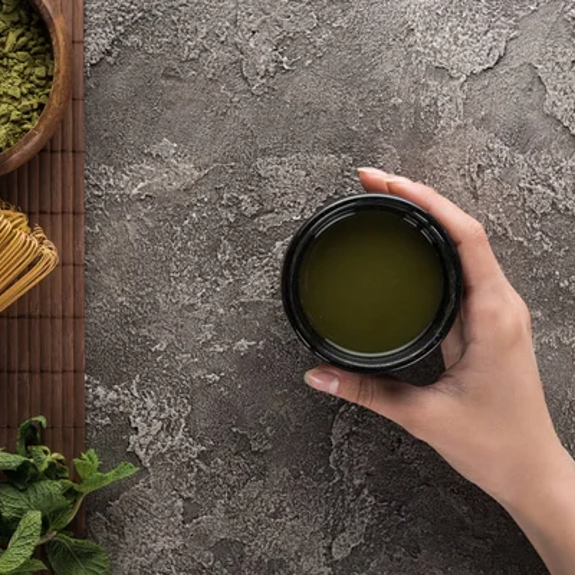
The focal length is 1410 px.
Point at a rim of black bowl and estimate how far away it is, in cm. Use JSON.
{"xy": [423, 338], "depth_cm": 58.4}
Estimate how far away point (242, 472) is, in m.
0.649
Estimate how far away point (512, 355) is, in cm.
59.9
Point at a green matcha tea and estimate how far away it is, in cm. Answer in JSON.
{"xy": [371, 282], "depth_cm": 58.6}
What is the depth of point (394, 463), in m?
0.650
